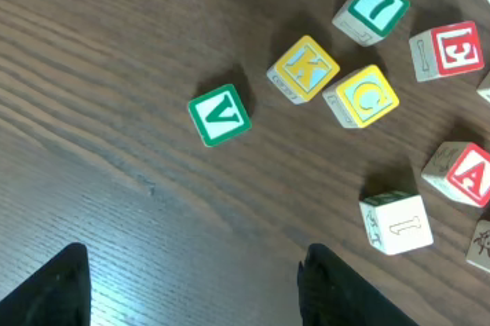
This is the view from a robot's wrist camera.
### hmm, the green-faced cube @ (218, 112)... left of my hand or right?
right

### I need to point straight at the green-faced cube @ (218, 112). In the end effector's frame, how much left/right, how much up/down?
right by 1.6 centimetres, down by 4.6 centimetres

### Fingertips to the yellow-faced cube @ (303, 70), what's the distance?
19.7 centimetres

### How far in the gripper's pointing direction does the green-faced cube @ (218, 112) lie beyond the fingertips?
17.1 centimetres

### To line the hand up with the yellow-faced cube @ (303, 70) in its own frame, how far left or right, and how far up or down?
right by 6.8 centimetres, down by 2.5 centimetres

